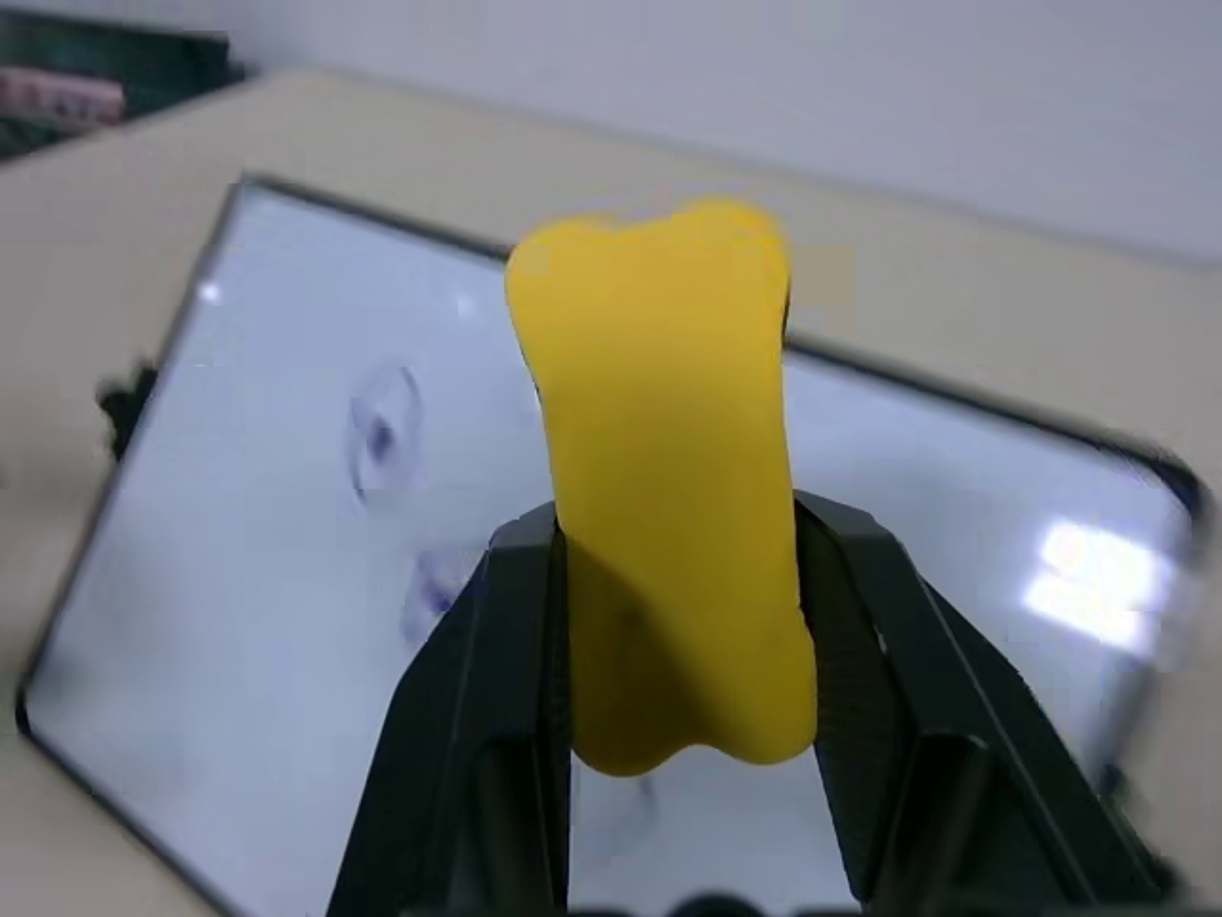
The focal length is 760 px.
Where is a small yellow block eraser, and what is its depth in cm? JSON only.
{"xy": [659, 486], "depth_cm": 8.3}
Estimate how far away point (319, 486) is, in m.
0.213
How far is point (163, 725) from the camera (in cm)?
22.0
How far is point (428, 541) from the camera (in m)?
0.199
